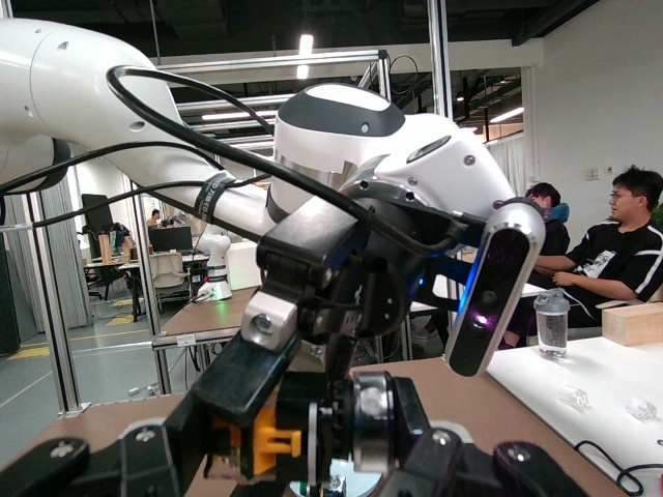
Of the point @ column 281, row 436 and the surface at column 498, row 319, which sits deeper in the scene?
The surface at column 498, row 319 lies farther out.
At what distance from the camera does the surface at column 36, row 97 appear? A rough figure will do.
That's 0.34 m.
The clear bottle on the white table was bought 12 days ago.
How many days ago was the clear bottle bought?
The clear bottle was bought 12 days ago.
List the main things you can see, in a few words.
Robot arm, gripper, camera, cables, tables, clear bottle, wooden block, people
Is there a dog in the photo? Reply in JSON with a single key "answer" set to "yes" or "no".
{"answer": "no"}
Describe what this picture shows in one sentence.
A white robot arm with a black gripper and a mounted camera fills the foreground of an indoor workspace, with people sitting at the right and tables and another white robot arm in the background.
